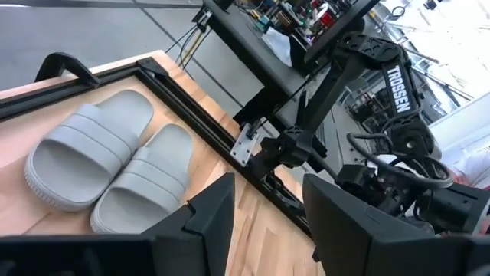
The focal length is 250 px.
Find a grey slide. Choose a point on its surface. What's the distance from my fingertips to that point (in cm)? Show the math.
Where the fingertips would meet: at (270, 183), depth ≈ 11.0 cm
Grey slide: at (80, 154), depth ≈ 31.2 cm
Ahead = object depth − fingertip depth = 31.2 − 11.0 = 20.2 cm
Right of the fingertips ≈ -22.2 cm
Down from the fingertips ≈ -0.1 cm
Straight-line distance = √(ahead² + right² + down²) = √(20.2² + (-22.2)² + (-0.1)²) = 30.0 cm
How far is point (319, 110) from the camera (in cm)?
54.5
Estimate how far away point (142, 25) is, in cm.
236.3
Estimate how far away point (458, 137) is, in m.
3.450
